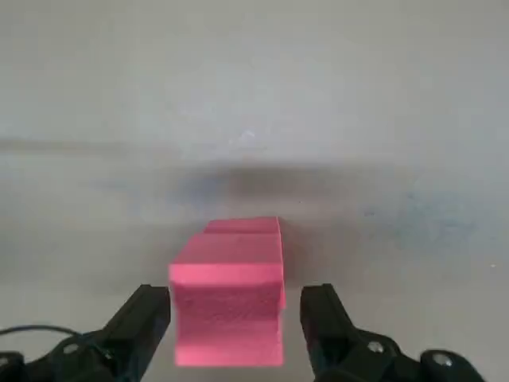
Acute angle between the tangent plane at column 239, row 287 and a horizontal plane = 2 degrees
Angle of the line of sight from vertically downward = 8 degrees
